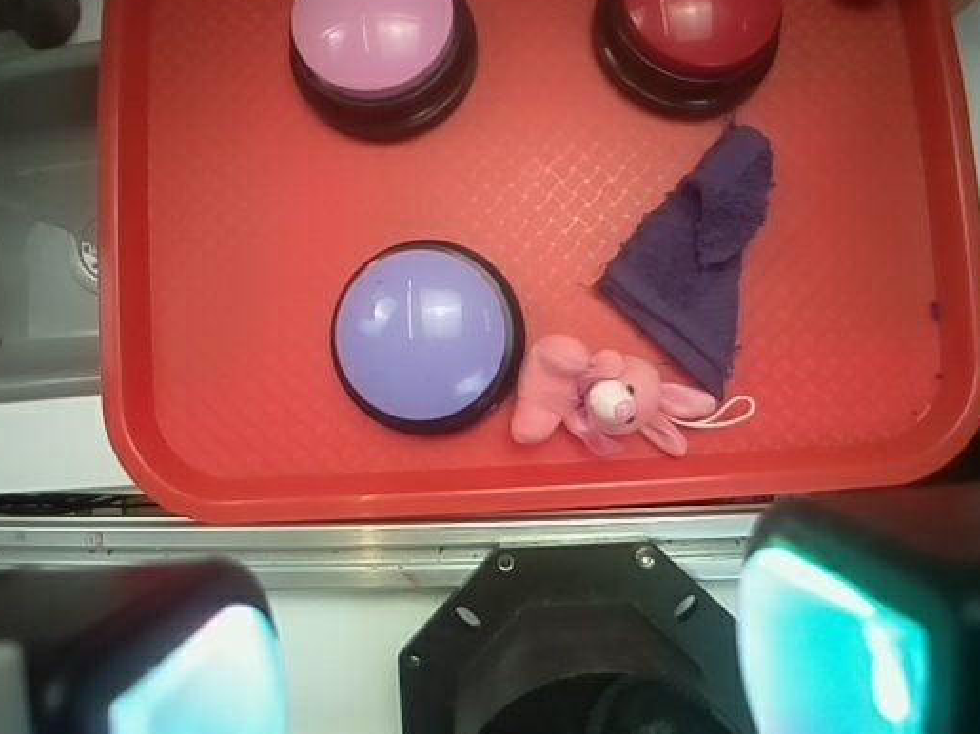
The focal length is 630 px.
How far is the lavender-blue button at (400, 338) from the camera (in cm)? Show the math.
True size: about 7.5 cm
Opposite edges: (333, 338), (516, 338)
Apparent size = 516 - 333 = 183 px
Depth = focal length * true size / apparent size = 630 * 7.5 / 183 = 25.8 cm
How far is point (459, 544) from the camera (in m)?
0.272
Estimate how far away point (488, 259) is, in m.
0.289
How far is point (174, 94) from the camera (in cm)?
28.7
